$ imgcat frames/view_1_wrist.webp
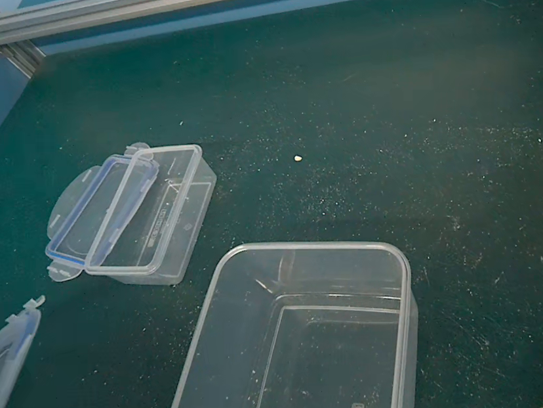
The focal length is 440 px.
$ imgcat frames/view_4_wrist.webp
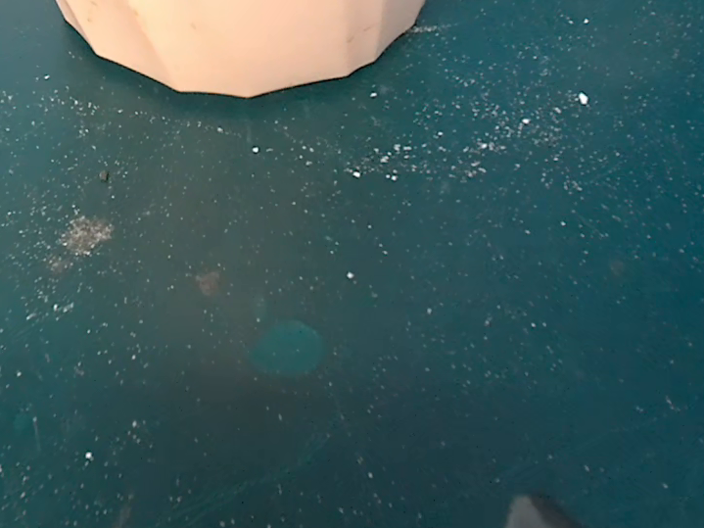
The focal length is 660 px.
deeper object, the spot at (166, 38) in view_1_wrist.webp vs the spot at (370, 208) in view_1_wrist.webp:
The spot at (166, 38) in view_1_wrist.webp
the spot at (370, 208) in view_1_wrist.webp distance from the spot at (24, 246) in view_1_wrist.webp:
43.5 centimeters
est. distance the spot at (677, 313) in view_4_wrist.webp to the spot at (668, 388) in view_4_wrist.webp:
2.2 centimeters
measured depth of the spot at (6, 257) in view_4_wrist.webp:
18.0 centimeters
